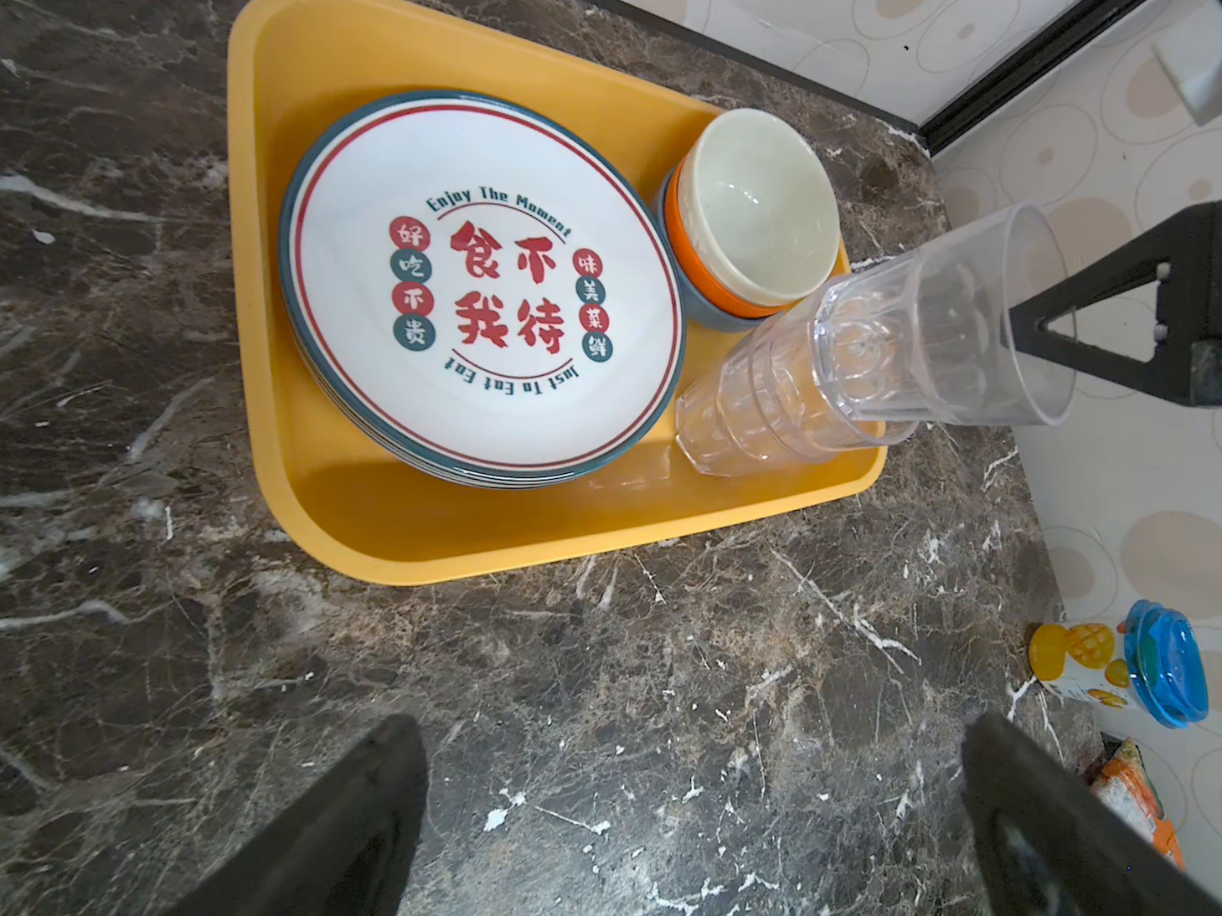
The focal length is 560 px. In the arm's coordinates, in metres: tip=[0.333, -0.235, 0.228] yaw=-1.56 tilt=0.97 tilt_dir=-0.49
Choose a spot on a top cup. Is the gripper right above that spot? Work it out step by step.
Top cup: pixel (940, 336)
Where the gripper would land: (421, 687)
Error right in the image: about 0.138 m
Error up in the image: about 0.126 m
Image right, in the arm's axes = (cos(yaw), sin(yaw)) = (cos(-1.56), sin(-1.56)) = (0.011, -1.000)
Image up, in the arm's axes = (-sin(yaw), cos(yaw)) = (1.000, 0.011)
Move = error right * image right + error up * image up = 0.138 * (0.011, -1.000) + 0.126 * (1.000, 0.011) = (0.128, -0.137) m
Goal = tip + move = (0.333, -0.235) + (0.128, -0.137) = (0.461, -0.372) m
Length of the move = sqrt(0.128^2 + (-0.137)^2) = 0.187 m
Lined up (within 0.02 m)? 0.187 >= 0.02, so no
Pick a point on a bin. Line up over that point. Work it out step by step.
Bin: pixel (253, 292)
Where the gripper would land: (421, 687)
Error right in the image: about -0.088 m
Error up in the image: about 0.128 m
Image right, in the arm's axes = (cos(yaw), sin(yaw)) = (cos(-1.56), sin(-1.56)) = (0.011, -1.000)
Image up, in the arm's axes = (-sin(yaw), cos(yaw)) = (1.000, 0.011)
Move = error right * image right + error up * image up = -0.088 * (0.011, -1.000) + 0.128 * (1.000, 0.011) = (0.127, 0.089) m
Goal = tip + move = (0.333, -0.235) + (0.127, 0.089) = (0.460, -0.146) m
Length of the move = sqrt(0.127^2 + 0.089^2) = 0.155 m
Lined up already (within 0.02 m)? 0.155 >= 0.02, so no
